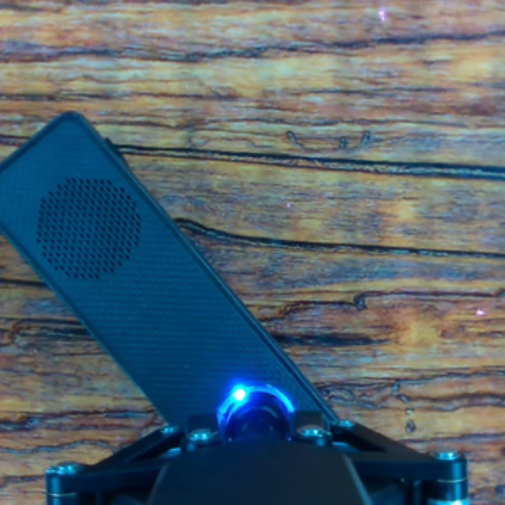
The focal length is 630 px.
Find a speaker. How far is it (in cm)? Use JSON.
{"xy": [104, 246], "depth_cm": 27.4}
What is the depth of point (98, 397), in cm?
33.8
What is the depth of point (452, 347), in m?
0.341
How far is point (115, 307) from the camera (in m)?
0.276
